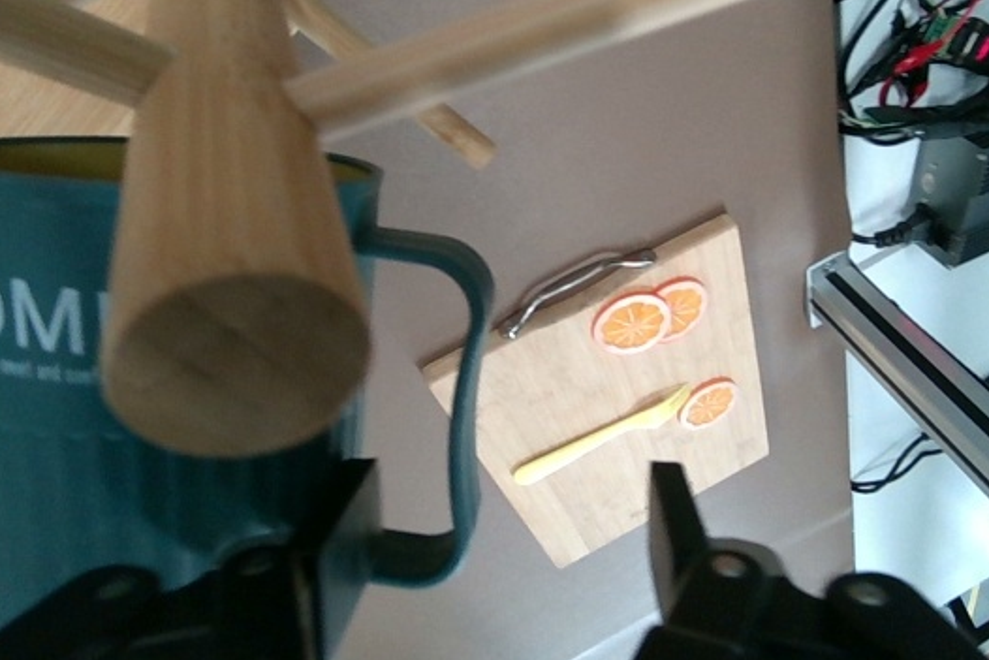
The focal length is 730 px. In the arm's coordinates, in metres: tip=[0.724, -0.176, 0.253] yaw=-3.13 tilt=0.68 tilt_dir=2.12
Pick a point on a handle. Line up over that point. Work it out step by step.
Handle: at (407, 559)
Going straight down, the gripper lands at: (329, 83)
Offset right in the image ≈ -0.024 m (measured parallel to the ground, though from here the point appears right of the landing spot)
Offset up in the image ≈ 0.006 m (measured parallel to the ground, though from here the point appears below the landing spot)
Image right, in the arm's axes = (cos(yaw), sin(yaw)) = (cos(-3.13), sin(-3.13)) = (-1.000, -0.012)
Image up, in the arm's axes = (-sin(yaw), cos(yaw)) = (0.012, -1.000)
Move = offset right · image right + offset up · image up = -0.024 · (-1.000, -0.012) + 0.006 · (0.012, -1.000) = (0.024, -0.006) m
Goal = tip + move = (0.724, -0.176) + (0.024, -0.006) = (0.748, -0.182) m
Length of the move = √(0.024² + (-0.006)²) = 0.025 m
Lined up before the move (within 0.02 m)? 0.025 ≥ 0.02, so no
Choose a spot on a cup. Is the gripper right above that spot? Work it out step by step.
Cup: at (64, 497)
Going straight down, the gripper lands at: (329, 83)
Offset right in the image ≈ -0.072 m
Offset up in the image ≈ 0.047 m (measured parallel to the ground, though from here the point appears below the landing spot)
Image right, in the arm's axes = (cos(yaw), sin(yaw)) = (cos(-3.13), sin(-3.13)) = (-1.000, -0.012)
Image up, in the arm's axes = (-sin(yaw), cos(yaw)) = (0.012, -1.000)
Move = offset right · image right + offset up · image up = -0.072 · (-1.000, -0.012) + 0.047 · (0.012, -1.000) = (0.073, -0.046) m
Goal = tip + move = (0.724, -0.176) + (0.073, -0.046) = (0.797, -0.222) m
Length of the move = √(0.073² + (-0.046)²) = 0.086 m
Lined up (within 0.02 m)? 0.086 ≥ 0.02, so no
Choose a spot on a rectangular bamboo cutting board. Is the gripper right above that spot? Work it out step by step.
Rectangular bamboo cutting board: at (553, 384)
Going straight down, the gripper lands at: (329, 83)
Offset right in the image ≈ 0.107 m
Offset up in the image ≈ -0.252 m
Image right, in the arm's axes = (cos(yaw), sin(yaw)) = (cos(-3.13), sin(-3.13)) = (-1.000, -0.012)
Image up, in the arm's axes = (-sin(yaw), cos(yaw)) = (0.012, -1.000)
Move = offset right · image right + offset up · image up = 0.107 · (-1.000, -0.012) + (-0.252) · (0.012, -1.000) = (-0.110, 0.251) m
Goal = tip + move = (0.724, -0.176) + (-0.110, 0.251) = (0.614, 0.075) m
Length of the move = √((-0.110)² + 0.251²) = 0.274 m
Lined up (within 0.02 m)? 0.274 ≥ 0.02, so no
